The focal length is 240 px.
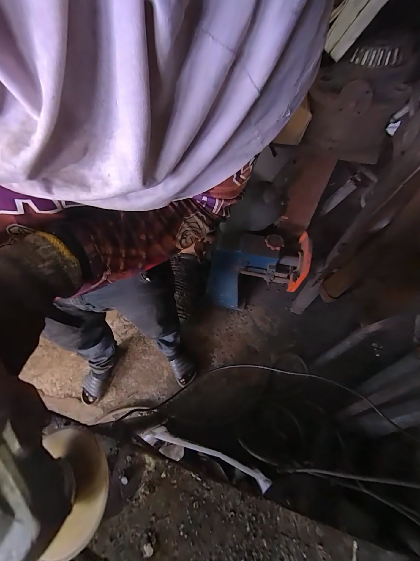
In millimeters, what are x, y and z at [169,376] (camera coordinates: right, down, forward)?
(-181, 425, 1059)

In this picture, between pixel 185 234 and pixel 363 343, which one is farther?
pixel 363 343

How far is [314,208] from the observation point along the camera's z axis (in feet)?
2.71

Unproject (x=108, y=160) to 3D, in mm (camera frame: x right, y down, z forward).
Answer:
(-70, -83, 164)

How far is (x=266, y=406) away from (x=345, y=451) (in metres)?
0.30

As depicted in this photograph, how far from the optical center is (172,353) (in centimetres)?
104.1

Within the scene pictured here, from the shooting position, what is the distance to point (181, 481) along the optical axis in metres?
0.19

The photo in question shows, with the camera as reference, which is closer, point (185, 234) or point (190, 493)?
point (190, 493)

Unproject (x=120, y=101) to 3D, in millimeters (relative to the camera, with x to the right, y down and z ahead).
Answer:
(-51, -101, 135)

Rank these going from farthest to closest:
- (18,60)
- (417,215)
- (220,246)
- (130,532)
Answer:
(220,246)
(417,215)
(130,532)
(18,60)

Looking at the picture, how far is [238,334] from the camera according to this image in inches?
45.33

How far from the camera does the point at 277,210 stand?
0.81m

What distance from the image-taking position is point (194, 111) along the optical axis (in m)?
0.15

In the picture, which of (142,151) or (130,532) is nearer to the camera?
(142,151)

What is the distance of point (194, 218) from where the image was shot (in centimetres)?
28.1

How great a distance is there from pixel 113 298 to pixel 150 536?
378 mm

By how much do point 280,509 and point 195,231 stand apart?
0.27 m

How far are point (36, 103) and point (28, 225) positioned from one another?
0.14 m

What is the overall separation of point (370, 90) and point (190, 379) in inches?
41.18

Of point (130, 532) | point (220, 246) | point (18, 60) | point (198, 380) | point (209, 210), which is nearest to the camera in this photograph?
point (18, 60)

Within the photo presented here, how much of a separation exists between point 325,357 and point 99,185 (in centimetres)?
110.6

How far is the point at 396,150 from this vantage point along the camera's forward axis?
1.818 ft

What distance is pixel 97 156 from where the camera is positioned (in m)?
0.17
